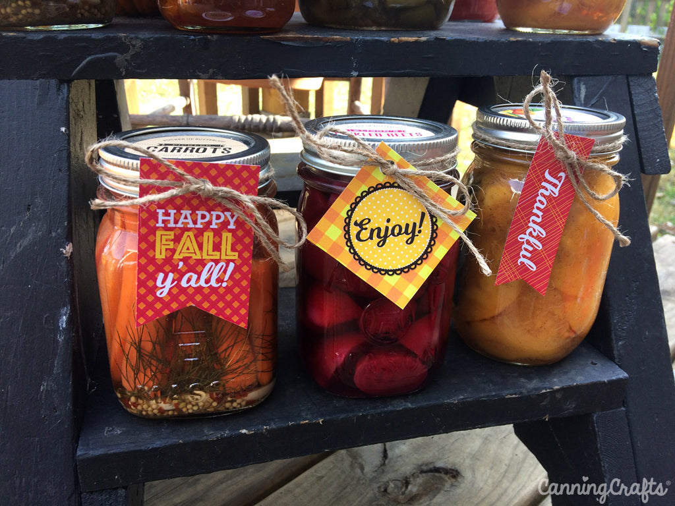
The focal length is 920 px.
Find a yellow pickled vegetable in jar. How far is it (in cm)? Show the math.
Location: (577, 255)
Edge pixels: (522, 363), (542, 110)
Apparent size = sqrt((542 - 522)**2 + (363 - 110)**2) = 254 px
Actual size ~ 12.7 cm
Depth = focal length * actual size / apparent size = 920 * 12.7 / 254 = 46.0 cm
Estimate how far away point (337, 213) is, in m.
0.408
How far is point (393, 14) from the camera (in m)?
0.440
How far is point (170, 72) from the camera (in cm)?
40.8
